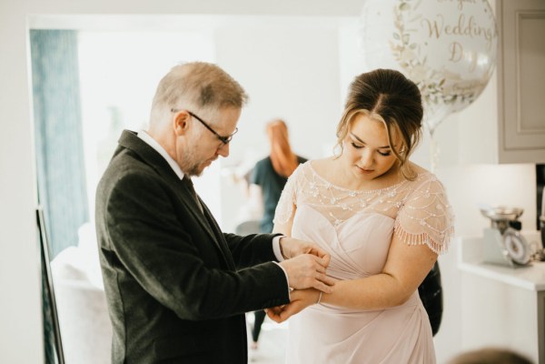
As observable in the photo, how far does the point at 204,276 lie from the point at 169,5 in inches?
75.6

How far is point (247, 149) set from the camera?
6.99 meters

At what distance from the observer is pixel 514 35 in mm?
2947

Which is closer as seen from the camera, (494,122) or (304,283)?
(304,283)

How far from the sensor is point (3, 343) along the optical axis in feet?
8.95

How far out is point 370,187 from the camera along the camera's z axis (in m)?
1.84

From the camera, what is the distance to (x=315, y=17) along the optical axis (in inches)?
117

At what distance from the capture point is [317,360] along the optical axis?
184 cm

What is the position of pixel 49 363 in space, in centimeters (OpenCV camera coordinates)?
(-110, 89, 291)

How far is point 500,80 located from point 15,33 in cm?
233

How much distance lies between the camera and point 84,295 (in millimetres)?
2842

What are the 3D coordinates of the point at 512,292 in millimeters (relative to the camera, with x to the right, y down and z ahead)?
(1154, 530, 2842)

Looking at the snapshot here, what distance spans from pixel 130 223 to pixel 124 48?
18.3 ft

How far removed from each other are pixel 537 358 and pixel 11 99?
2.66m

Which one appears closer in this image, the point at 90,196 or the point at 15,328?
the point at 15,328

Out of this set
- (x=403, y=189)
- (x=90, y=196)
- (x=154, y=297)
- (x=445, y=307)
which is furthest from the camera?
(x=90, y=196)

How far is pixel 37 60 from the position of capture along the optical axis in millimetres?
5871

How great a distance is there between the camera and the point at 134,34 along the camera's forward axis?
6.46 metres

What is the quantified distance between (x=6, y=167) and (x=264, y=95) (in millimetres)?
4674

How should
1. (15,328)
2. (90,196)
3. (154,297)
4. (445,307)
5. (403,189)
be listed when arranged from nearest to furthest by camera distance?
(154,297) < (403,189) < (15,328) < (445,307) < (90,196)

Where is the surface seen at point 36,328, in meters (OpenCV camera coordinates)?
(-1.10, 0.68, 2.75)

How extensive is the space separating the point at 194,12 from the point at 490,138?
1603mm

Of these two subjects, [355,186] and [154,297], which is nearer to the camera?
[154,297]
